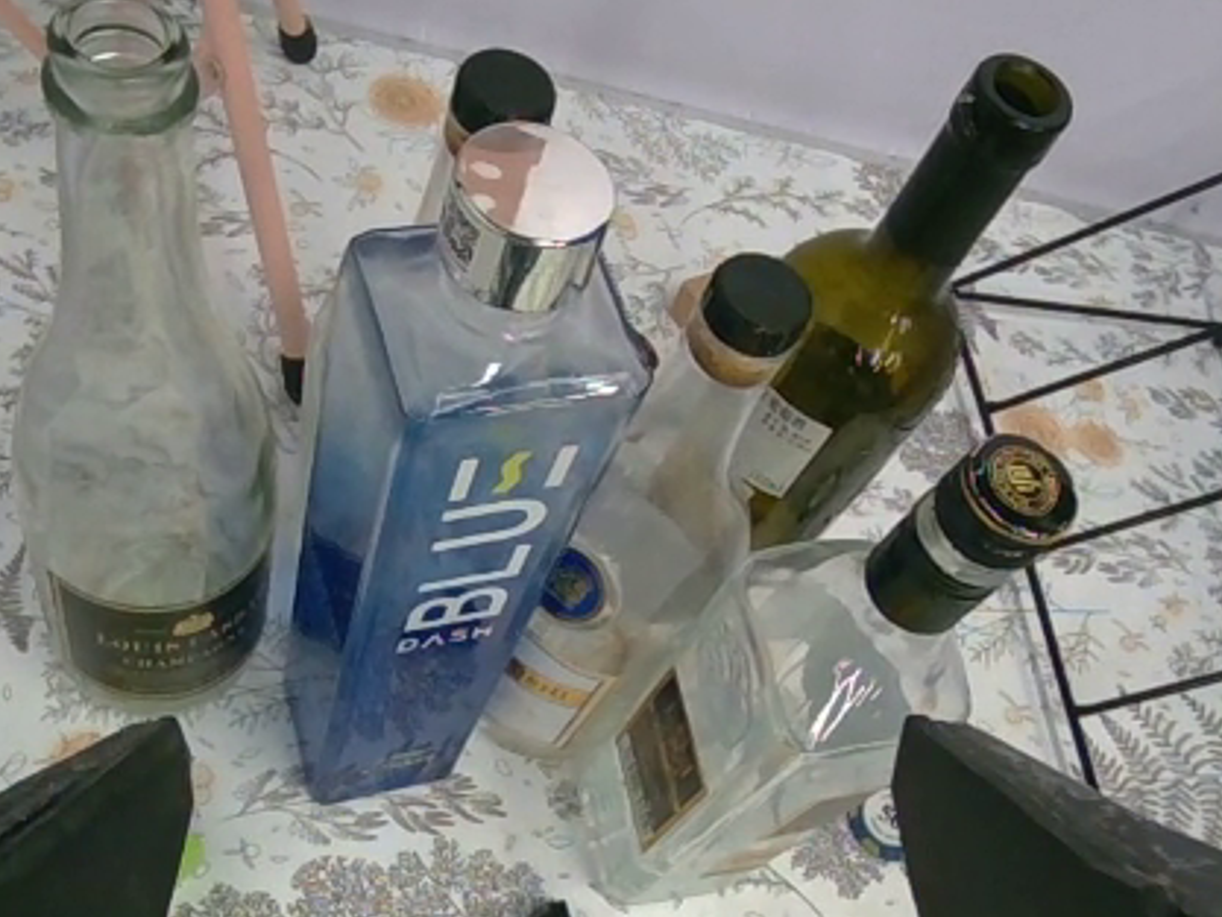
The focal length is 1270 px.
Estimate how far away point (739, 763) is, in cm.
37.4
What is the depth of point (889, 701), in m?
0.348
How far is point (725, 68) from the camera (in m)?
0.733
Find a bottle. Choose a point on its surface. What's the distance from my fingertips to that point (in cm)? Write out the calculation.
Where the fingertips would meet: pixel (544, 749), depth ≈ 14.9 cm
Bottle: pixel (880, 350), depth ≈ 40.7 cm
Forward = object depth - fingertip depth = 40.7 - 14.9 = 25.8 cm
Right of the fingertips ≈ 10.5 cm
Down from the fingertips ≈ -9.6 cm
Total distance = sqrt(forward^2 + right^2 + down^2) = sqrt(25.8^2 + 10.5^2 + (-9.6)^2) = 29.5 cm
